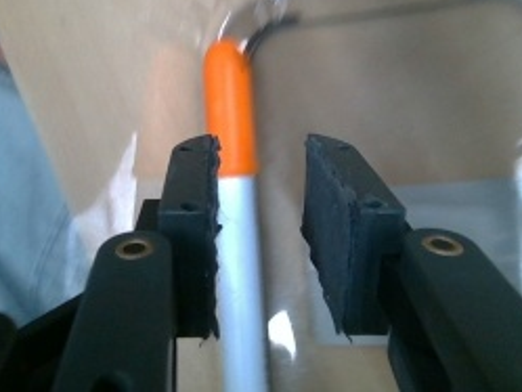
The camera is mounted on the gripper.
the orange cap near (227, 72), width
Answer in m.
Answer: Around 0.015 m
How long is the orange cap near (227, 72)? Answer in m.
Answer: Around 0.045 m
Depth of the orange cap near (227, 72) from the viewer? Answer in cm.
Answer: Around 15.2 cm
